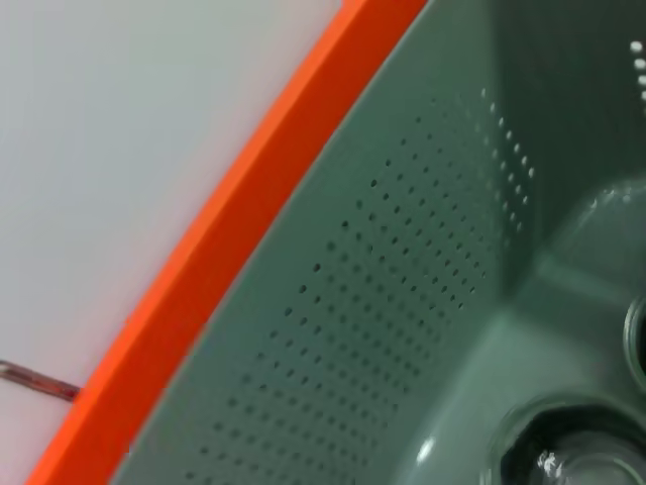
Find the depth of the orange-red clip @ (x=233, y=233). Roughly is fine. Don't use digits.
Answer: Twenty-one centimetres
which one closer to camera, the point at (x=433, y=304) or the point at (x=129, y=147)?
Answer: The point at (x=129, y=147)
Compare the depth of the point at (x=266, y=231) and the point at (x=476, y=301). Which is farther?
Answer: The point at (x=476, y=301)
I need to know: is the point at (x=424, y=290) over 10 centimetres from the camera? (Y/N)
Answer: Y
Depth reading at the point at (x=422, y=162)? Roughly is fine. Don't use digits.
Answer: Twenty-five centimetres
Tell me the distance between the point at (x=424, y=290) and the orange-red clip @ (x=233, y=233). Roughly is fine. Don't use digits.
Answer: Eleven centimetres
In this picture, how far from the camera is the point at (x=335, y=330)? Roughly is fine. Don't use digits.
Answer: Twenty-six centimetres
Report the point-to-point distance between the point at (x=422, y=162) and the point at (x=129, y=147). Roughly is fine. Don't use digits.
Answer: Twelve centimetres
